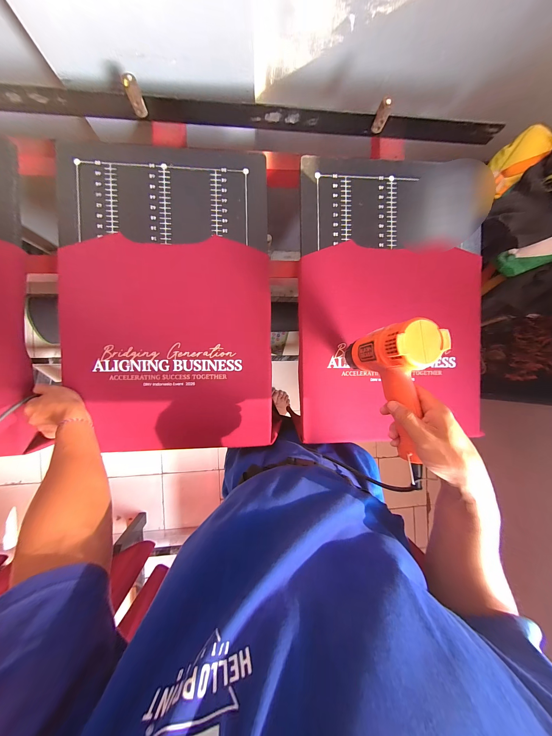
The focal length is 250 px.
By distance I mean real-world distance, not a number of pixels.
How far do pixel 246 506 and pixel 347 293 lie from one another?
442mm

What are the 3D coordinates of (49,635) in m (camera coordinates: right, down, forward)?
(-0.174, 0.205, 0.188)

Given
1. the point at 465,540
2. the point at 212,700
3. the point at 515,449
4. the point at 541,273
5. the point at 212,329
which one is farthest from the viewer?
the point at 515,449

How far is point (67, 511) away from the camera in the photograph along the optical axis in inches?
11.41

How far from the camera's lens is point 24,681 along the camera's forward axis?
0.166 m

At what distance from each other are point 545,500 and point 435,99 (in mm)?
1594

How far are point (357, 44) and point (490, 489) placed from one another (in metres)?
0.824

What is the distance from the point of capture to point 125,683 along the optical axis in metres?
0.165

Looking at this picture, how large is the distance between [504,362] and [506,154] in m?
0.830

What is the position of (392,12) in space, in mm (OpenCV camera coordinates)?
(212, -646, 446)

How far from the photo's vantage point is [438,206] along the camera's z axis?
53.1 centimetres

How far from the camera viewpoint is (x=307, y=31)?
18.46 inches

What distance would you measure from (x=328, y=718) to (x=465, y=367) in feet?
2.006

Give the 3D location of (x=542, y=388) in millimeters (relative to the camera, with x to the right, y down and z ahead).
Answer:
(1101, 85, 1014)

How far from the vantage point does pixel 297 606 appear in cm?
20.9

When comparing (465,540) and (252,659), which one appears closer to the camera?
(252,659)

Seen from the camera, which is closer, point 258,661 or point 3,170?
point 258,661

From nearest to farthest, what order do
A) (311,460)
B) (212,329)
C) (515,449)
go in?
1. (311,460)
2. (212,329)
3. (515,449)

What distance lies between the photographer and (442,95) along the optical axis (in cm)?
59.3

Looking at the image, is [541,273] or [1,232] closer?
[1,232]

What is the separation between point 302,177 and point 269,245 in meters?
0.666

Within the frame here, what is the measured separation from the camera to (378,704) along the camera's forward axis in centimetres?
15.0

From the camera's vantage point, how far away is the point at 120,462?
1309 mm
